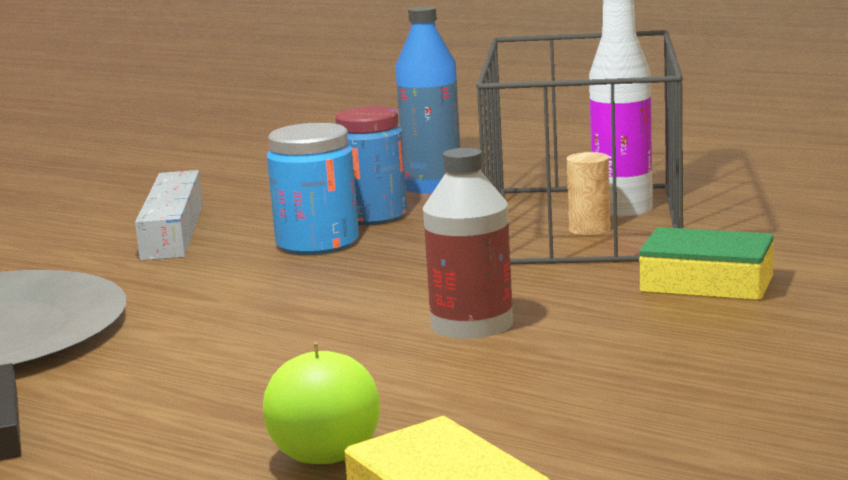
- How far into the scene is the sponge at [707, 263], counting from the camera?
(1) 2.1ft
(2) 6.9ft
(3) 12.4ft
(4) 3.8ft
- (4)
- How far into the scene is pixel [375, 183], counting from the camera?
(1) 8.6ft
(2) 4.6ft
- (2)
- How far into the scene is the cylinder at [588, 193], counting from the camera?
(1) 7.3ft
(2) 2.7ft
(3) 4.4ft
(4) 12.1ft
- (3)
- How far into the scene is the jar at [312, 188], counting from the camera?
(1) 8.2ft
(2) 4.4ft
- (2)
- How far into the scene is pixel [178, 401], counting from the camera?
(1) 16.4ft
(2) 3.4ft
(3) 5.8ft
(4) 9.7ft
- (2)
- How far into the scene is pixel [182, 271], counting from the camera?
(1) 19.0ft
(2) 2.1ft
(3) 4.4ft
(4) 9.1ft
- (3)
